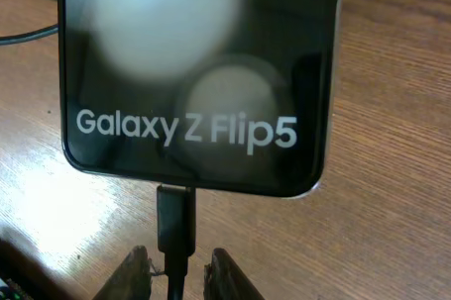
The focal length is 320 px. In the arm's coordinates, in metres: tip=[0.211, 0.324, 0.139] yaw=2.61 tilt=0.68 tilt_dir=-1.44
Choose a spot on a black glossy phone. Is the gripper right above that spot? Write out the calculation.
Black glossy phone: pixel (196, 45)
Going straight down, the gripper lands at: (180, 262)
Error right in the image ≈ 0.015 m
Error up in the image ≈ 0.056 m
Image right, in the arm's axes = (cos(yaw), sin(yaw)) = (cos(2.61), sin(2.61)) = (-0.862, 0.507)
Image up, in the arm's axes = (-sin(yaw), cos(yaw)) = (-0.507, -0.862)
Move = error right × image right + error up × image up = 0.015 × (-0.862, 0.507) + 0.056 × (-0.507, -0.862) = (-0.041, -0.041) m
Goal = tip + move = (0.211, 0.324) + (-0.041, -0.041) = (0.170, 0.283) m
Distance to move = √((-0.041)² + (-0.041)²) = 0.058 m
Lined up (within 0.02 m)? 0.058 ≥ 0.02, so no
